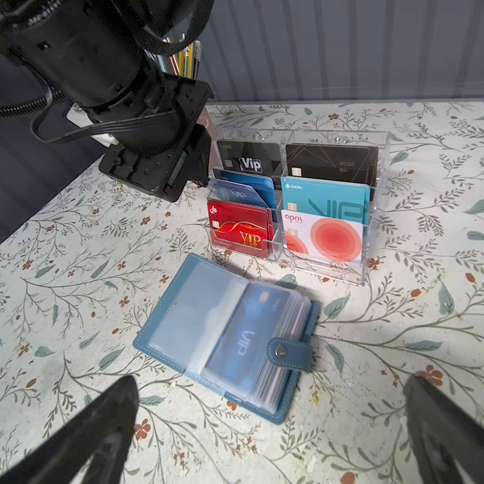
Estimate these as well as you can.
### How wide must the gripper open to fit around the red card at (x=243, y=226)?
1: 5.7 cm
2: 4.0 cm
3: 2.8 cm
1

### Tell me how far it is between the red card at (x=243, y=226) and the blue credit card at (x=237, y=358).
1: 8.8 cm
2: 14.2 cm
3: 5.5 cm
2

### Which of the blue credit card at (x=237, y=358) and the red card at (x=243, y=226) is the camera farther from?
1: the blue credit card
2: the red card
2

